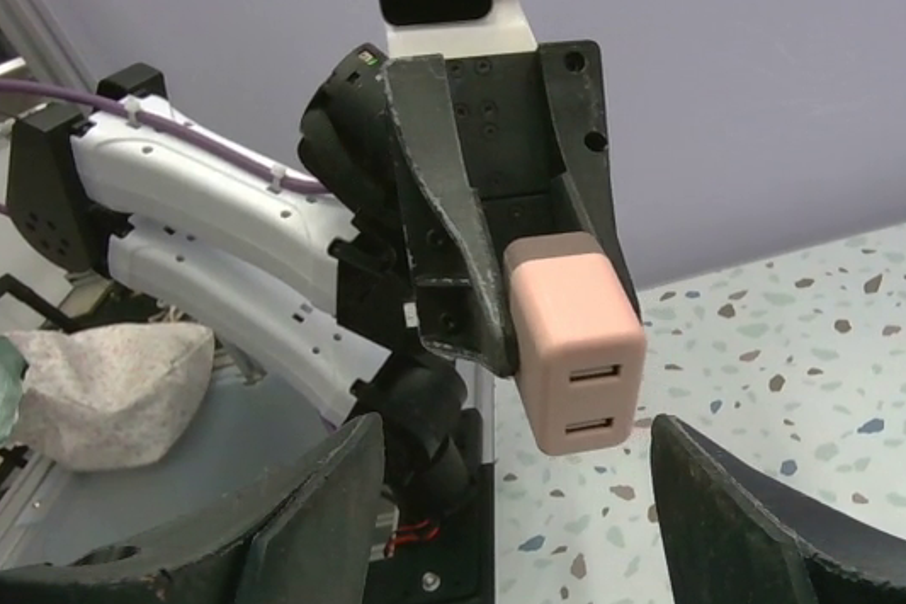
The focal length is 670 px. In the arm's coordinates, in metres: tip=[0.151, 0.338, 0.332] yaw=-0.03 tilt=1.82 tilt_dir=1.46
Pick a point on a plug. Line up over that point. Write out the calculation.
Plug: pixel (573, 349)
Where the gripper would land: below the picture
Gap right in the picture ≈ 0.017 m
Gap up in the picture ≈ 0.010 m
Picture right, in the arm's axes = (cos(yaw), sin(yaw)) = (cos(-0.03), sin(-0.03)) = (1.000, -0.030)
Picture up, in the arm's axes = (-sin(yaw), cos(yaw)) = (0.030, 1.000)
Move = gap right × picture right + gap up × picture up = 0.017 × (1.000, -0.030) + 0.010 × (0.030, 1.000) = (0.017, 0.009) m
Goal = tip + move = (0.151, 0.338) + (0.017, 0.009) = (0.168, 0.347) m
Length of the move = √(0.017² + 0.009²) = 0.019 m
Already lined up (within 0.02 m)? 0.019 < 0.02, so yes
